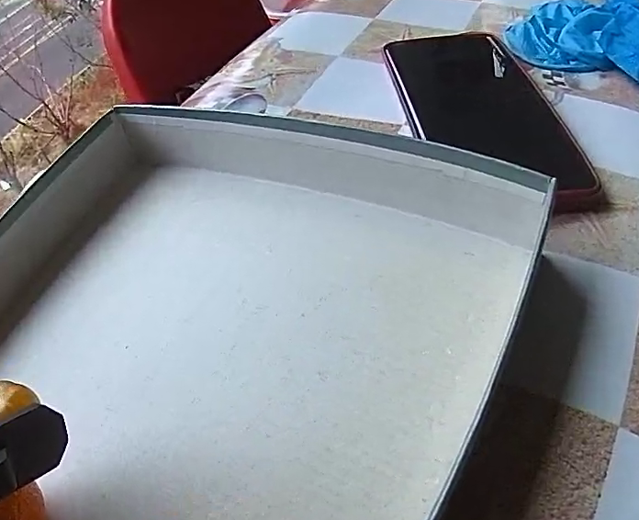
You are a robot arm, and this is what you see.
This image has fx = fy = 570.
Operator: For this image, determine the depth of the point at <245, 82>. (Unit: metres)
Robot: 0.337 metres.
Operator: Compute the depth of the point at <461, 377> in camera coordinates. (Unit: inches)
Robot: 6.8 inches.
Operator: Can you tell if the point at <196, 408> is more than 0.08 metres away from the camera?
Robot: Yes.
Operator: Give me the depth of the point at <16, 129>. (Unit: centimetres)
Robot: 251.1 centimetres.
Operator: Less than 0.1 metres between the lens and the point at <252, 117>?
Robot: No.
